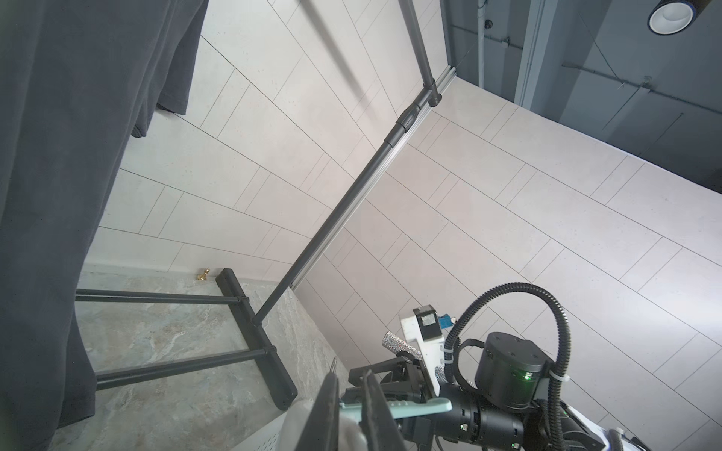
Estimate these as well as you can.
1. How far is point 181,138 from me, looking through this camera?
0.479 m
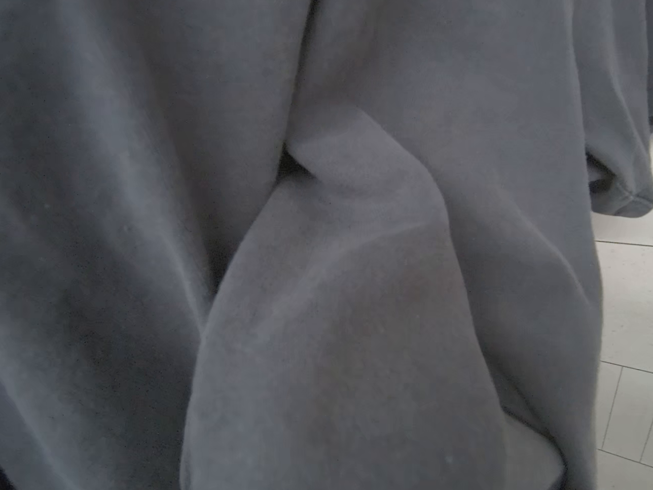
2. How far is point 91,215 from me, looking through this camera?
0.068 m
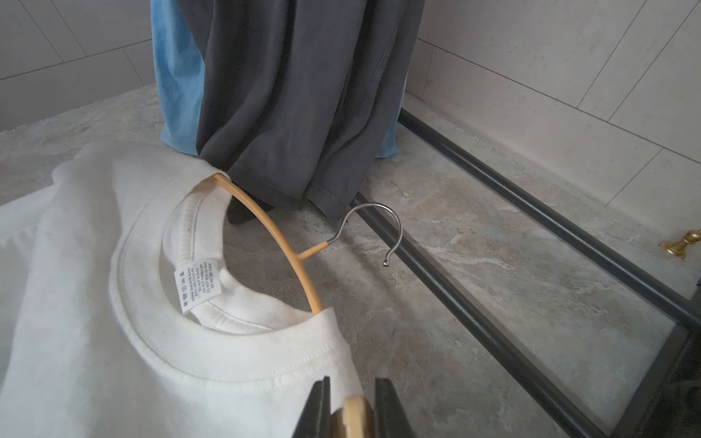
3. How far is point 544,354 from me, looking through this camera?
0.253 m
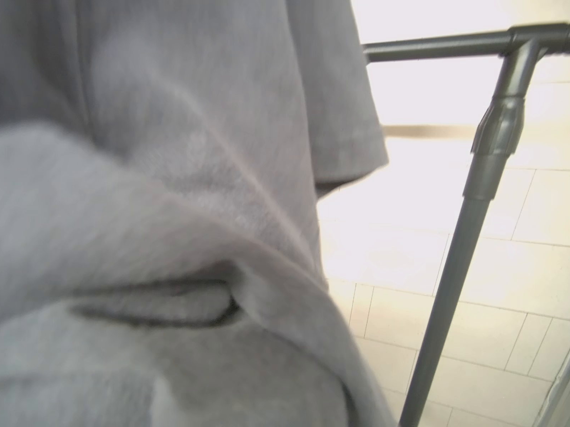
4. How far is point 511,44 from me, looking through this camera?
0.243 m
